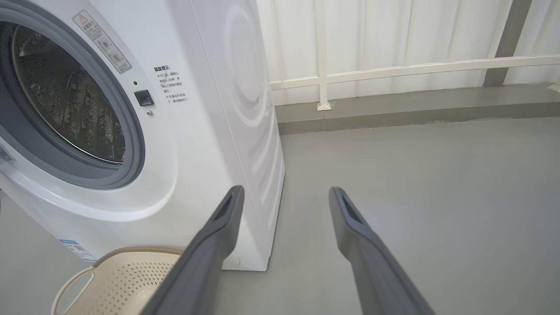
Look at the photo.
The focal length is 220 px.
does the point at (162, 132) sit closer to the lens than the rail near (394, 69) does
yes
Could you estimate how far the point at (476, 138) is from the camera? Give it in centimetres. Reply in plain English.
In camera coordinates, the point at (476, 138) has a depth of 84.1 cm.
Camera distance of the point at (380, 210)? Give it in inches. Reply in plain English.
From the lens, the point at (380, 210) is about 24.9 in away.
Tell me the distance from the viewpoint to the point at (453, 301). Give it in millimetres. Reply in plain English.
The point at (453, 301) sits 416 mm from the camera.
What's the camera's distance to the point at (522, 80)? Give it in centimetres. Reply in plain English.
Seen from the camera, the point at (522, 80) lies at a depth of 98.7 cm.
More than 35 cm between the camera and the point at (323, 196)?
yes
